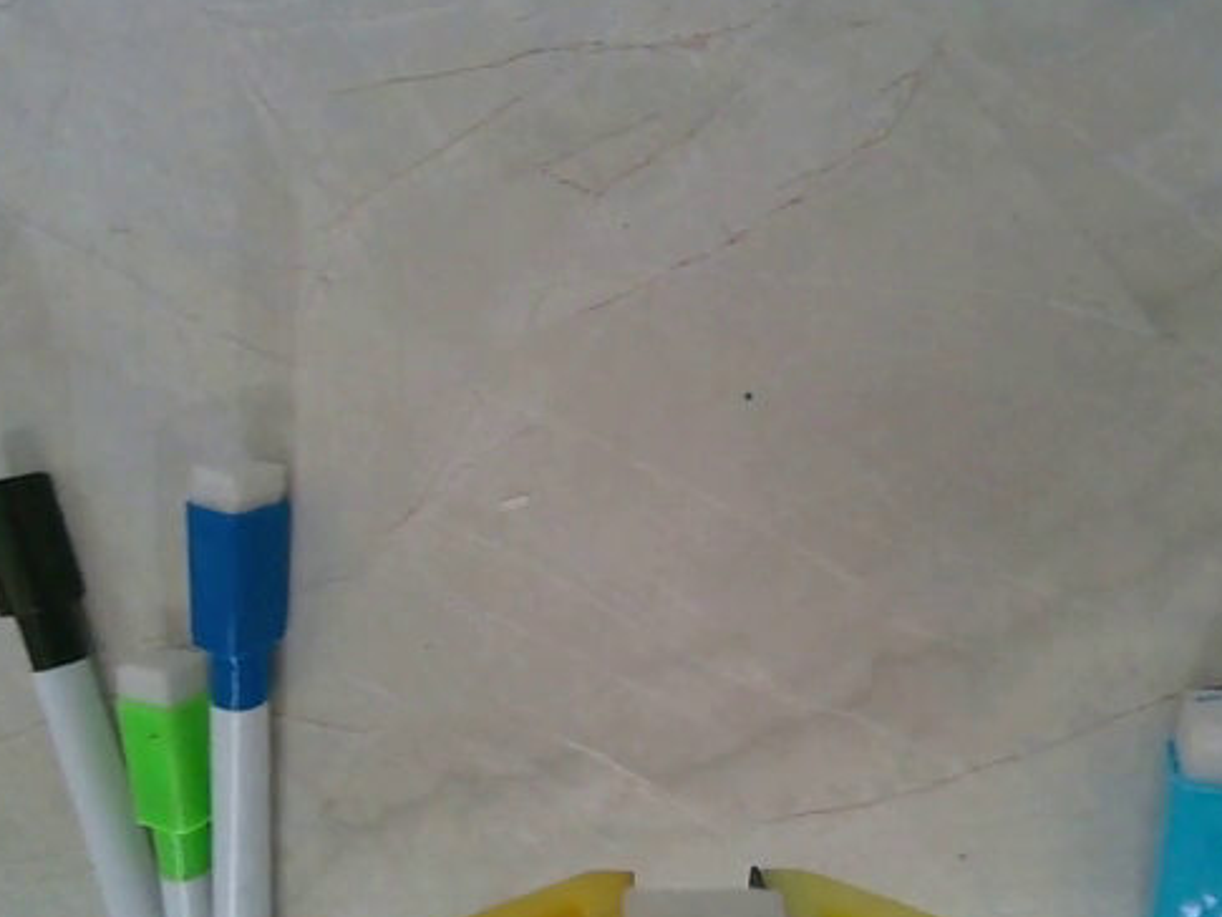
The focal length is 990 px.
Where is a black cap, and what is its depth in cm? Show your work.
Pixel: (16, 520)
Opposite edges: (1, 479), (60, 667)
Apparent size = sqrt((60 - 1)^2 + (667 - 479)^2) = 197 px
Real size: about 3.5 cm
Depth = focal length * real size / apparent size = 990 * 3.5 / 197 = 17.6 cm
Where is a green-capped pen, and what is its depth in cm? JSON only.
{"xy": [162, 689], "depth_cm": 16.7}
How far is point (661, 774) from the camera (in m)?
0.146
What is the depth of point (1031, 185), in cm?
11.1
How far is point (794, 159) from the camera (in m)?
0.119
